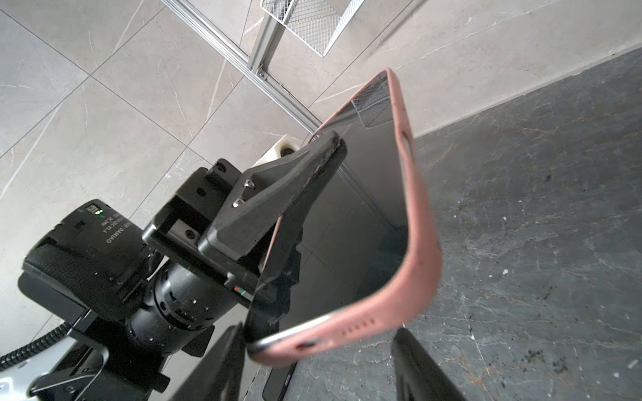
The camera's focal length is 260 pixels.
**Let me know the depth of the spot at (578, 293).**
0.242 m.

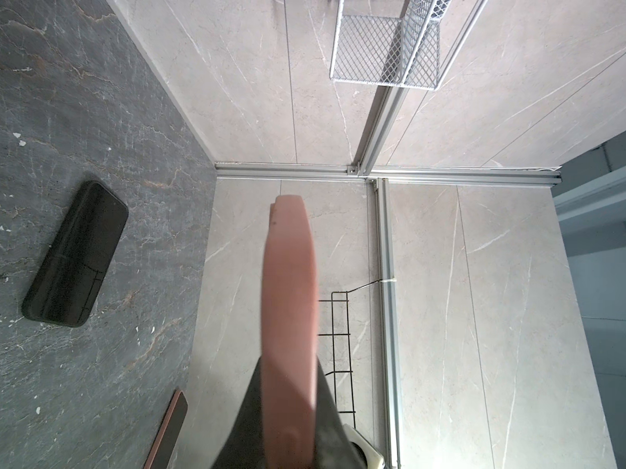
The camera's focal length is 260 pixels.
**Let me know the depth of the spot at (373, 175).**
0.759 m.

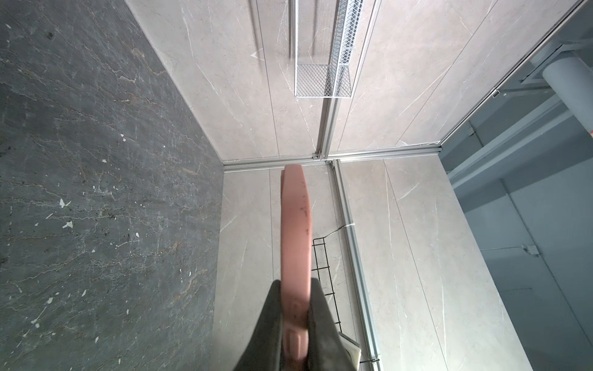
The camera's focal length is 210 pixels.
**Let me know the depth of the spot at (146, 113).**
0.390 m.

